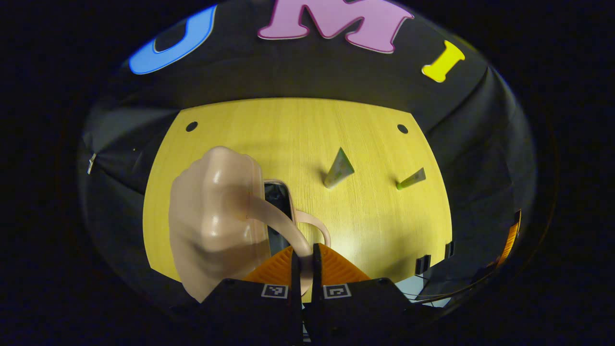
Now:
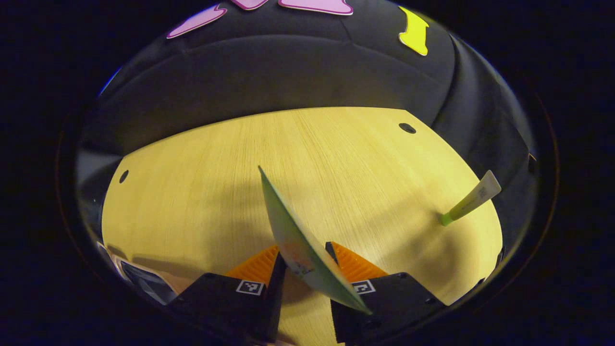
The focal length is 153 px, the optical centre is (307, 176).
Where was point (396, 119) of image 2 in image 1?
[397, 120]
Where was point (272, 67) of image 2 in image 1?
[327, 72]
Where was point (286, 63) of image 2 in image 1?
[336, 72]
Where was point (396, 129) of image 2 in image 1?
[394, 127]
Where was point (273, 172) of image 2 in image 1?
[316, 138]
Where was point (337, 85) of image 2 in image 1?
[365, 90]
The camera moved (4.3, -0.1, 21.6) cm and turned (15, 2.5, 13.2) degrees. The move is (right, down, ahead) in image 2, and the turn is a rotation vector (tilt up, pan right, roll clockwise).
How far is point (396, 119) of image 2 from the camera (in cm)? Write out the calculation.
Same point in image 1: (397, 120)
Lens distortion: too large to triangulate
Depth: about 37.1 cm
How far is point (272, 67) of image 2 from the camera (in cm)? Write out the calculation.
Same point in image 1: (327, 72)
Lens distortion: too large to triangulate
Depth: about 23.2 cm
